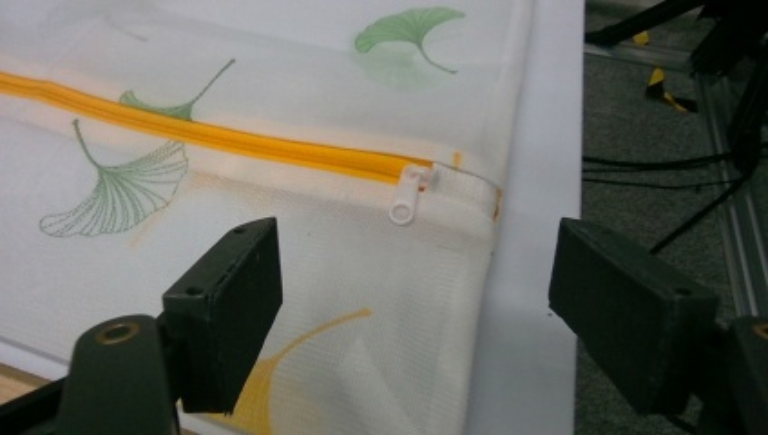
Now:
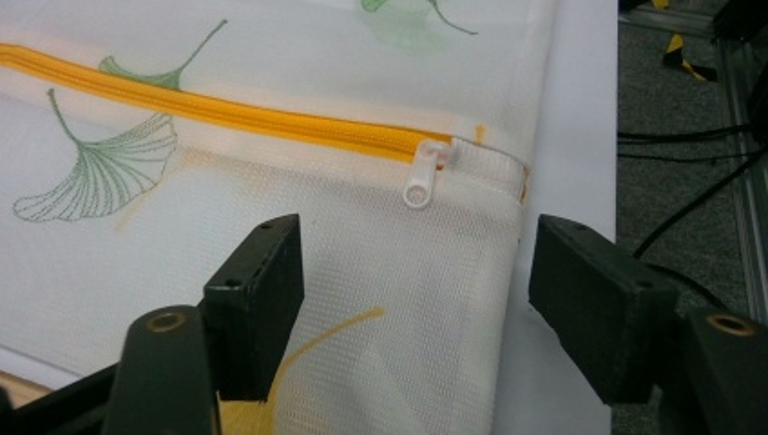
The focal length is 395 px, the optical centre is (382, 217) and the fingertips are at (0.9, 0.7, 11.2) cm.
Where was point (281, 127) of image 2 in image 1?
[281, 153]
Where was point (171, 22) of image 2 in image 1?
[185, 61]
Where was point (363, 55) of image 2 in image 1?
[355, 91]
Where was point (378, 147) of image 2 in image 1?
[367, 170]
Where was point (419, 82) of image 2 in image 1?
[404, 115]
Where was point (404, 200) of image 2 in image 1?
[390, 217]
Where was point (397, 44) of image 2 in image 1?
[386, 81]
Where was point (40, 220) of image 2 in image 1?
[63, 235]
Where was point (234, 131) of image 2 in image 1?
[239, 156]
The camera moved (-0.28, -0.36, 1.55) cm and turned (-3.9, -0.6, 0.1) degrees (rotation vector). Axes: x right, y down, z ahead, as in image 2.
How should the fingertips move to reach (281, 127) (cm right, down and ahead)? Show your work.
Match in image 1: (281, 153)
Lens distortion: small
Corrected for the turn = (281, 153) rotated by (3.9, 0.6, -0.1) degrees = (284, 125)
Disparity in x = 284 - 281 = 3 px, too small to triangulate
Estimated depth ≈ 14.0 cm
Right of the camera = (x - centre x) * depth / focal length = (281 - 382) * 14.0 / 395 = -3.6 cm
Down from the camera = (y - centre y) * depth / focal length = (127 - 217) * 14.0 / 395 = -3.2 cm
Offset = (right, down, depth) - fingertips = (-3.6, -3.2, 14.0) - (0.9, 0.7, 11.2) = (-4.5, -3.9, 2.8) cm
If I closed now, would that point be between the fingertips? no
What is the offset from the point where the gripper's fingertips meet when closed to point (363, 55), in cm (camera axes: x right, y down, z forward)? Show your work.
Match in image 1: (355, 91)
Lens distortion: small
Corrected for the turn = (355, 91) rotated by (3.9, 0.6, -0.1) degrees = (358, 61)
Disparity in y = 61 - 55 = 6 px, too small to triangulate
Estimated depth ≈ 16.0 cm
Right of the camera = (x - centre x) * depth / focal length = (363 - 382) * 16.0 / 395 = -0.8 cm
Down from the camera = (y - centre y) * depth / focal length = (55 - 217) * 16.0 / 395 = -6.6 cm
Offset = (right, down, depth) - fingertips = (-0.8, -6.6, 16.0) - (0.9, 0.7, 11.2) = (-1.7, -7.3, 4.8) cm
If I closed now, would that point be between the fingertips? no
